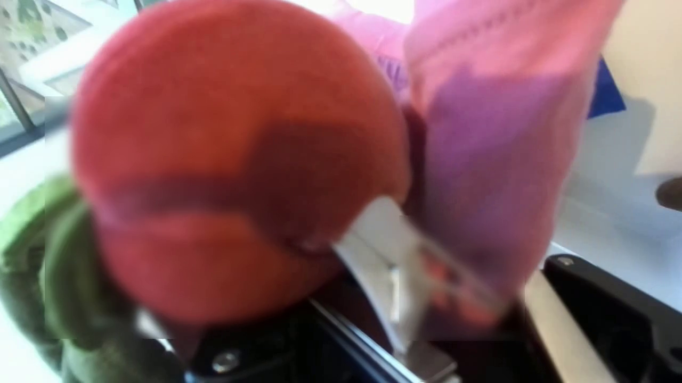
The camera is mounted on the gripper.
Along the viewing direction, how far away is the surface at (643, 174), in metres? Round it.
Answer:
0.46m, roughly.
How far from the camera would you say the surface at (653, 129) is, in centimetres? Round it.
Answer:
I'd say 43cm.
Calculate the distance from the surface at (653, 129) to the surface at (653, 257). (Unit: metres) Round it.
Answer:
Close to 0.18m.
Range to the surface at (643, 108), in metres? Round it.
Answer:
The depth is 0.42m.
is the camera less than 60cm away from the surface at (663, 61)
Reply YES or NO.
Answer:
YES.
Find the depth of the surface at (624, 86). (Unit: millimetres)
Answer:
Approximately 416mm.
